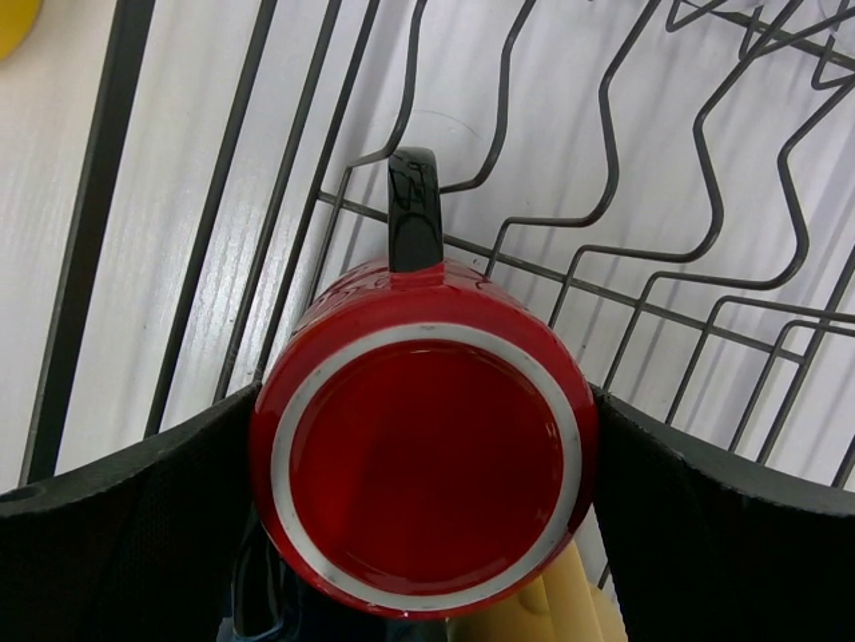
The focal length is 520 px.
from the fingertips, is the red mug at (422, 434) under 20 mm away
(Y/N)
N

